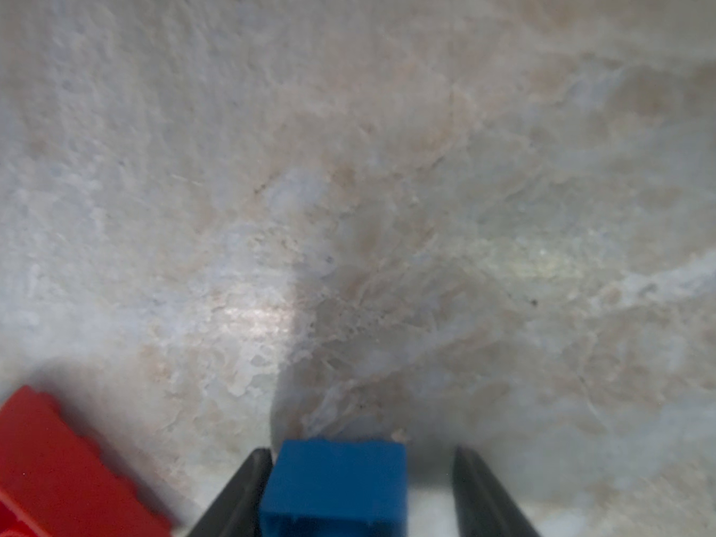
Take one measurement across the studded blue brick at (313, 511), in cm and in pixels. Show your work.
Physical span ≈ 3.1 cm
Edges: (259, 511), (406, 511)
Span in the image = 406 − 259 = 147 px
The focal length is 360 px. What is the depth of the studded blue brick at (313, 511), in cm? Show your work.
Depth = focal length × physical span / span in the image = 360 × 3.1 / 147 = 7.6 cm
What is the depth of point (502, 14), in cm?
6.7
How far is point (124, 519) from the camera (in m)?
0.101
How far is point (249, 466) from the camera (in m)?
0.085
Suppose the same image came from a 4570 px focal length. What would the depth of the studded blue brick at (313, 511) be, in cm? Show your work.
Depth = focal length × physical span / span in the image = 4570 × 3.1 / 147 = 96.4 cm
